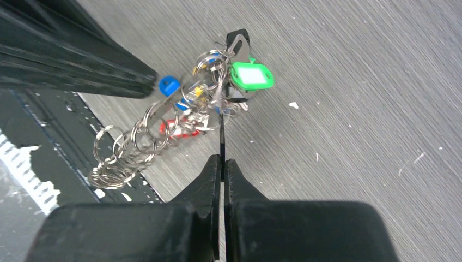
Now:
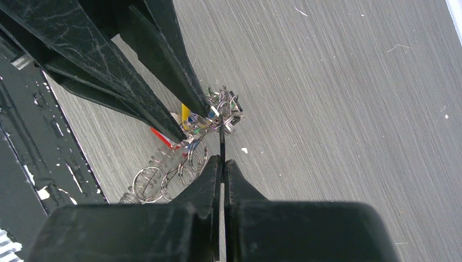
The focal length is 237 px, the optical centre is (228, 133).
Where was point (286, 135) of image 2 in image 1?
[348, 72]
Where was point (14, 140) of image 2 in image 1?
[64, 149]
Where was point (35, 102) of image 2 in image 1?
[69, 109]
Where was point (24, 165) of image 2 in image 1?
[77, 169]
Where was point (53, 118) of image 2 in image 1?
[86, 120]
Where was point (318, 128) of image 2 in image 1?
[398, 49]
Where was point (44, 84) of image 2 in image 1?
[71, 90]
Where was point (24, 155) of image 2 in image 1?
[75, 160]
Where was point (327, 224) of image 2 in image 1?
on the gripper
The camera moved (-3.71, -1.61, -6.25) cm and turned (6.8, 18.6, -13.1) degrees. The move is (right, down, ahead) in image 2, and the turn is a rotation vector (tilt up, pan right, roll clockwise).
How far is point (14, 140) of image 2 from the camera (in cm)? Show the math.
Same point in image 1: (64, 149)
Lens distortion: small
With the camera's turn undone = (64, 149) rotated by (-6.8, -18.6, 13.1) degrees = (-94, 126)
Disparity in x = -94 - 14 = -108 px
Pixels from centre = -94 - 228 = -322 px
Depth = (focal length · move right - pixels from centre · move ahead) / disparity = (237 · (-3.71) - (-322) · (-6.25)) / (-108) = (-879.27 - 2012.5) / (-108) = -2891.77 / (-108) = 26.8 cm
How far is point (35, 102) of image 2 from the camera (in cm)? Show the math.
Same point in image 1: (69, 109)
Lens distortion: small
With the camera's turn undone = (69, 109) rotated by (-6.8, -18.6, 13.1) degrees = (-63, 76)
Disparity in x = -63 - 35 = -98 px
Pixels from centre = -63 - 228 = -291 px
Depth = (focal length · move right - pixels from centre · move ahead) / disparity = (237 · (-3.71) - (-291) · (-6.25)) / (-98) = (-879.27 - 1818.75) / (-98) = -2698.02 / (-98) = 27.5 cm
